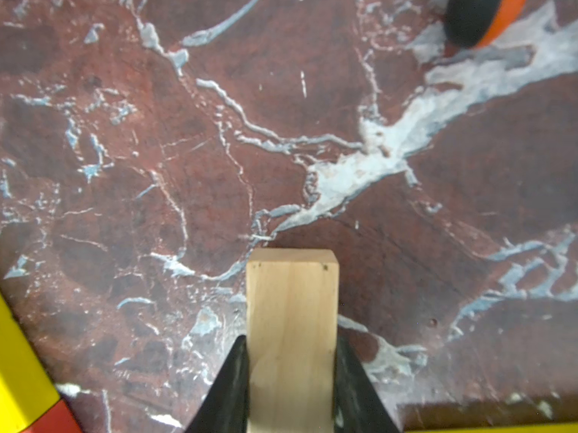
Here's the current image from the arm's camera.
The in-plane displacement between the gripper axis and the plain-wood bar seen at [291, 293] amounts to 0 mm to the right and 27 mm up.
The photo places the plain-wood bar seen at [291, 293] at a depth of 81 mm.
